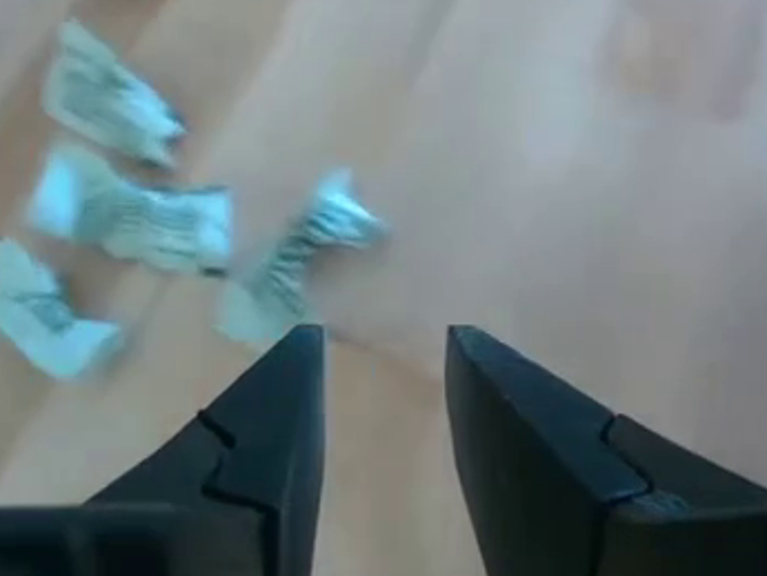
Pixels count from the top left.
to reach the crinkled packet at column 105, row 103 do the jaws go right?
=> no
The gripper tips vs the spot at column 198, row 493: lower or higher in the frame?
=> higher
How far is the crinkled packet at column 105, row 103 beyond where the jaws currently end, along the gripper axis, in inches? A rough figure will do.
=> approximately 4 inches
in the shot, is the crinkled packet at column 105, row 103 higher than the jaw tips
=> yes
